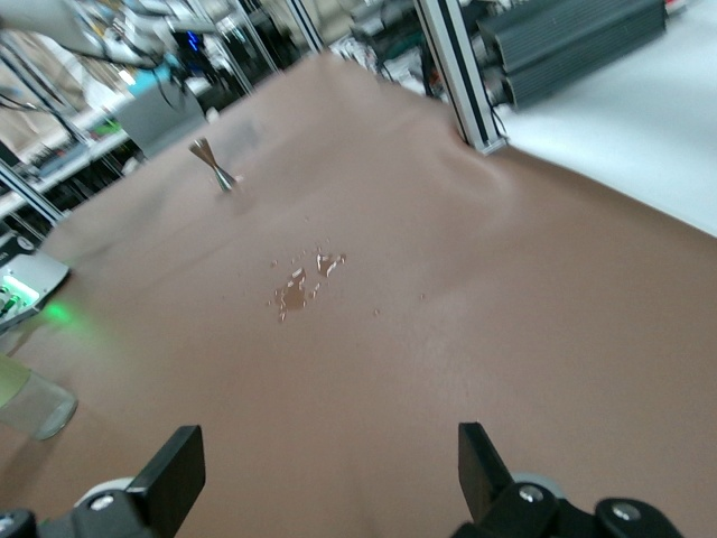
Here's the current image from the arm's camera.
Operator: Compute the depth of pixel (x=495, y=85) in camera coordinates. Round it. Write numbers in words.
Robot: Seventy-one centimetres
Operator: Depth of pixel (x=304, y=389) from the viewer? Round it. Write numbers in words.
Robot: Forty-eight centimetres
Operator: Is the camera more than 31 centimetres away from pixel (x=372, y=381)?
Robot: Yes
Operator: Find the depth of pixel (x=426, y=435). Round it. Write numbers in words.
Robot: Thirty-eight centimetres
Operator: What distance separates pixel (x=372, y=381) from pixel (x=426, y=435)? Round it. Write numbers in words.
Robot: Nine centimetres
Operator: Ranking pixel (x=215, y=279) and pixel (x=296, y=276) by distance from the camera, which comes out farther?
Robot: Pixel (x=215, y=279)
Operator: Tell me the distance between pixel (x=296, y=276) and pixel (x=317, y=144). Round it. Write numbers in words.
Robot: Forty-four centimetres
